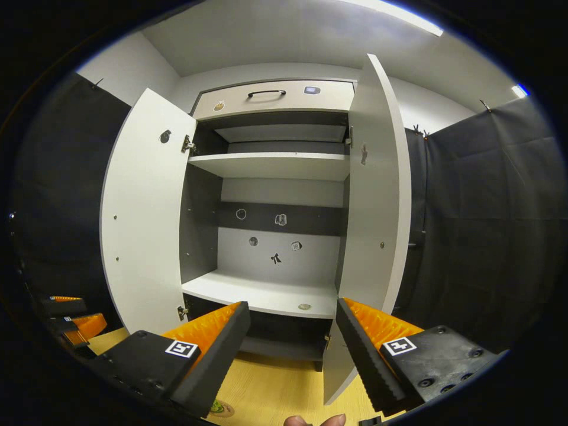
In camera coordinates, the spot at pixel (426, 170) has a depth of 98 centimeters.
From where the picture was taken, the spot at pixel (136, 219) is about 32 centimeters away.
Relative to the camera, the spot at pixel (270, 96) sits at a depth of 46 centimeters.
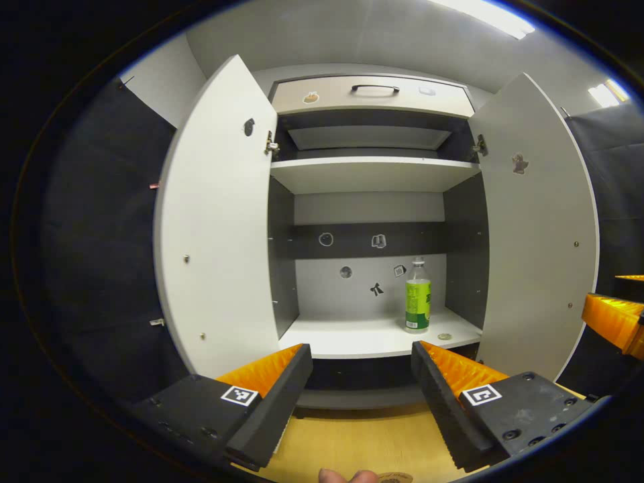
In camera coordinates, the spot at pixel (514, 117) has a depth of 20 centimeters.
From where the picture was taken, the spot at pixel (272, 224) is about 50 centimeters away.
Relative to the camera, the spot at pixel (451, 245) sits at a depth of 59 centimeters.
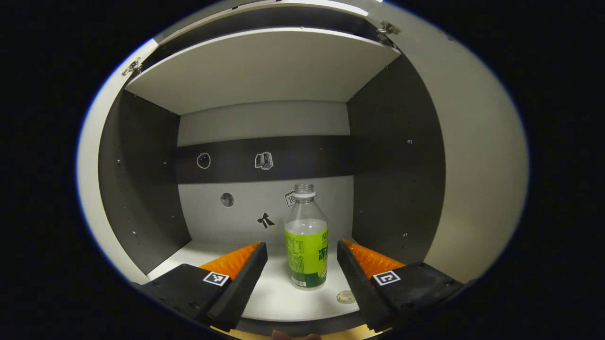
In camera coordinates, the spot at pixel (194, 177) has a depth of 35 centimeters.
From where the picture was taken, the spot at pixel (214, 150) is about 35 centimeters away.
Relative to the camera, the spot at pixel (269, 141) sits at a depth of 37 centimeters.
